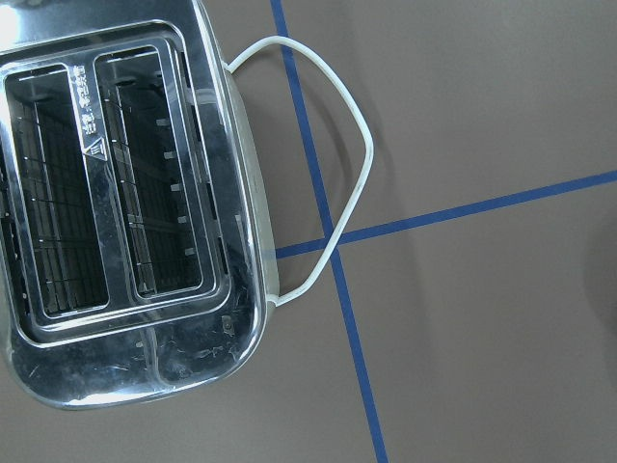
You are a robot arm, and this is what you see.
Do you see a chrome toaster anywhere? Reply YES or NO. YES.
distance camera the surface at (383, 119)
Roughly is fine. Say it as you would aloud. Forty-five centimetres.
